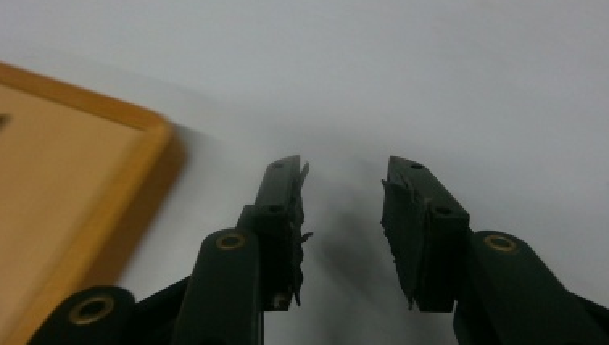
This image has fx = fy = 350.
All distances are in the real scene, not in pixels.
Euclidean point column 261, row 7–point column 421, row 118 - 0.098 m.
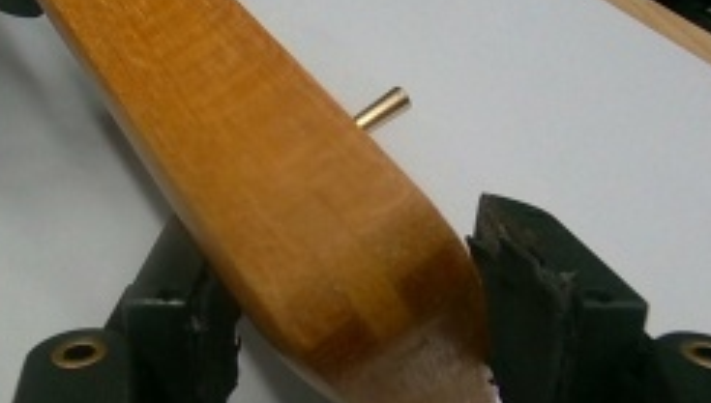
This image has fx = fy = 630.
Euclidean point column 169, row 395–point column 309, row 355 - 0.017 m.
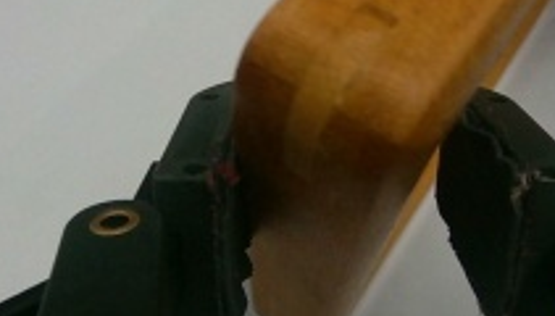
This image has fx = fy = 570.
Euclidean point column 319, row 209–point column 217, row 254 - 0.016 m.
